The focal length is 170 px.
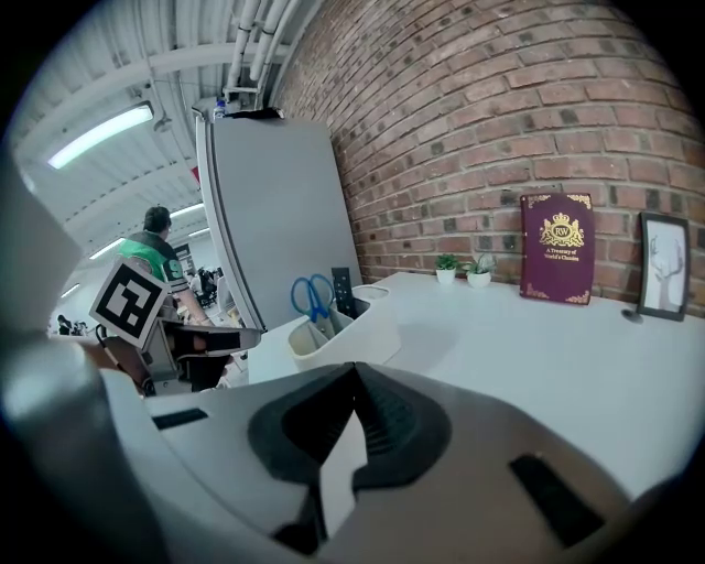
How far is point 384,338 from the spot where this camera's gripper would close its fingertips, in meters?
0.15

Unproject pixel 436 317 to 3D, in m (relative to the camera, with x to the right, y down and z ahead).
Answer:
(0.174, 0.077, 0.330)

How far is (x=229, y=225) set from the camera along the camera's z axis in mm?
466

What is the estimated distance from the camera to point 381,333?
0.783 ft

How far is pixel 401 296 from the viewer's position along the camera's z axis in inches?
18.45

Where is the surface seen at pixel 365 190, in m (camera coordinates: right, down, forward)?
(0.047, -0.413, 0.695)

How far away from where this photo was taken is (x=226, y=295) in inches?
56.82

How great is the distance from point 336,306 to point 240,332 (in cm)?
15.4

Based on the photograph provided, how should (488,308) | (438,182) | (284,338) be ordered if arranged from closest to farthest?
(488,308) → (284,338) → (438,182)

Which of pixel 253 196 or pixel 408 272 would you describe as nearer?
pixel 253 196

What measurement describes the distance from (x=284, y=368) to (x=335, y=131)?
102.3 centimetres

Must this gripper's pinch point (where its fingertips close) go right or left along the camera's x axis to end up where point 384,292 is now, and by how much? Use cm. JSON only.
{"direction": "right", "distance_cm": 5.6}

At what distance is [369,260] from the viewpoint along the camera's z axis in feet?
2.78

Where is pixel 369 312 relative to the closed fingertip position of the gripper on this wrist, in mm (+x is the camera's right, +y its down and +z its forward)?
(27, -11, 117)

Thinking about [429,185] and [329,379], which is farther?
[429,185]

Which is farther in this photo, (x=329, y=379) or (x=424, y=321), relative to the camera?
(x=424, y=321)

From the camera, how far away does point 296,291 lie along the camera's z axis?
640 millimetres

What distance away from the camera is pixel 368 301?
0.805 feet

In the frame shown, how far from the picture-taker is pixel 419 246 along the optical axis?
0.58 meters

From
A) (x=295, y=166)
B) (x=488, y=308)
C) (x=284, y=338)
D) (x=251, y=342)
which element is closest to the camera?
(x=251, y=342)

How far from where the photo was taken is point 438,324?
308mm

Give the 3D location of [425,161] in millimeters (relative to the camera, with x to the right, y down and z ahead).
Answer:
(225, -382, 439)

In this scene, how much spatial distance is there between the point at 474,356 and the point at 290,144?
0.87 meters

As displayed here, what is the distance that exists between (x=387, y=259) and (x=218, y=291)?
5.263ft

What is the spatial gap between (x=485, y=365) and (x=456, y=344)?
0.201ft

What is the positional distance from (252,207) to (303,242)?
22.9 cm

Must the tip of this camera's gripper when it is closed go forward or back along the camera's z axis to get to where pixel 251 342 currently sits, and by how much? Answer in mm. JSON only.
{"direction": "forward", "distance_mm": 81}
